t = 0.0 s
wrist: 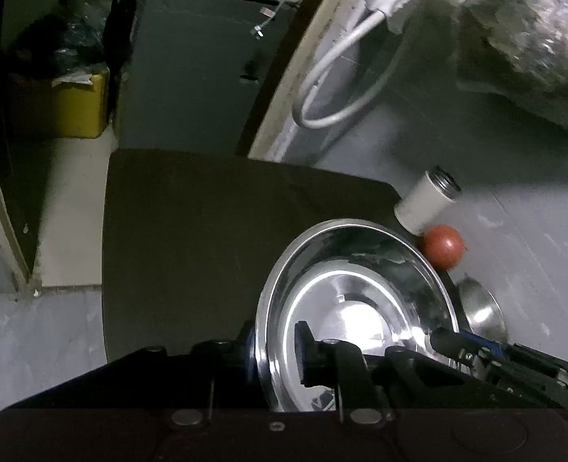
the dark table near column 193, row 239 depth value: 284 mm
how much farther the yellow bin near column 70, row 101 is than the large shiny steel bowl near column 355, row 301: 881 mm
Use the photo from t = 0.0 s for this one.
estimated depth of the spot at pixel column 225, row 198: 338 mm
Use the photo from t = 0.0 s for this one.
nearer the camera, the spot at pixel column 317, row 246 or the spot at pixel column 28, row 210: the spot at pixel column 317, row 246
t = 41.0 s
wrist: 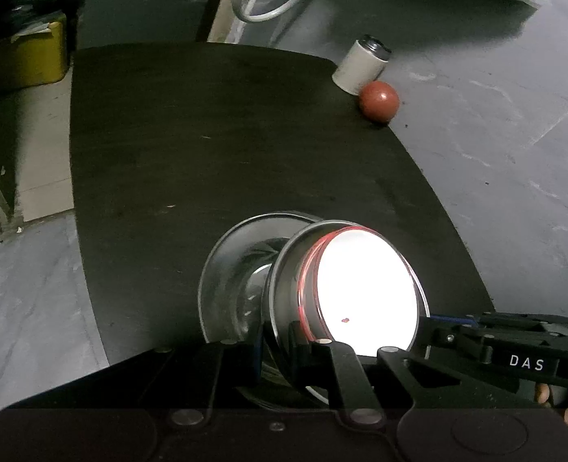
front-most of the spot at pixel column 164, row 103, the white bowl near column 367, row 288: the white bowl near column 367, row 288
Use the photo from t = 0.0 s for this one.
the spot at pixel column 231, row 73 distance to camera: 873 mm
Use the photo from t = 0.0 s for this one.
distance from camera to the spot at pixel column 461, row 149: 434 mm
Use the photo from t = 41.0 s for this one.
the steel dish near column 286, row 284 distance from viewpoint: 159 mm
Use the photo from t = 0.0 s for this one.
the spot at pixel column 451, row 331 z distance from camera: 180 mm
